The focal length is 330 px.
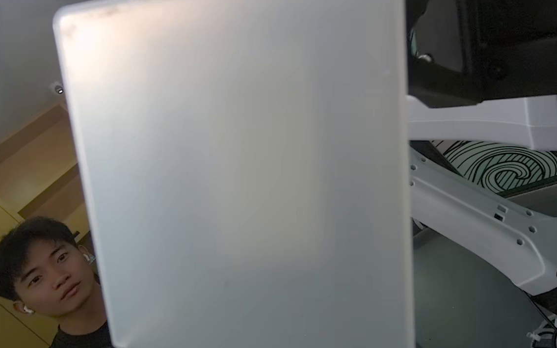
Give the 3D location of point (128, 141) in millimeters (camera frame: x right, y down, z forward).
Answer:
(-33, -7, 72)

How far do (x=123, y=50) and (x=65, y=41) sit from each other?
1.4 centimetres

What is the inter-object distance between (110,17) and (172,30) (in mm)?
14

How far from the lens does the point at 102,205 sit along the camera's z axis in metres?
0.075

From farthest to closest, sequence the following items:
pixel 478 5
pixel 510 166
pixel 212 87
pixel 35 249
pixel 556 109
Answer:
pixel 35 249
pixel 510 166
pixel 556 109
pixel 478 5
pixel 212 87

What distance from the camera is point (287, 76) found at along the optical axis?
6.7 centimetres

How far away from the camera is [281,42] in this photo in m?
0.065

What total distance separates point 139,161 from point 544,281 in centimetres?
40.0

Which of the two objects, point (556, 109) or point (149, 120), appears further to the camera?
point (556, 109)

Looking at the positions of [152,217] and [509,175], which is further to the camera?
[509,175]

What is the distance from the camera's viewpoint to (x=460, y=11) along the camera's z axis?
0.138 m

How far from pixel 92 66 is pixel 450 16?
13.8 cm

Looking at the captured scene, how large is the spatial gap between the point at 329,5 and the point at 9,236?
3.313ft

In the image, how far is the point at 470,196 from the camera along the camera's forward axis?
35.7cm

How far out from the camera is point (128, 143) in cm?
7.2

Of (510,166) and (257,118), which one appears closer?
(257,118)

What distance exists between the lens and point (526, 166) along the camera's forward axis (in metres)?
0.661

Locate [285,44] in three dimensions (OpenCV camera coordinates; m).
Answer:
(0.001, -0.024, 0.065)

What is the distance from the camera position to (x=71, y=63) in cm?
6.9

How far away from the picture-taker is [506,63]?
13.6cm

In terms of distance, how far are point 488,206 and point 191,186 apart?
364 millimetres

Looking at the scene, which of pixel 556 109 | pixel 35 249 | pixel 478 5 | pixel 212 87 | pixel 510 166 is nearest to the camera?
pixel 212 87

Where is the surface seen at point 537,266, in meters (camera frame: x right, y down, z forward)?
(0.248, 0.083, 0.332)
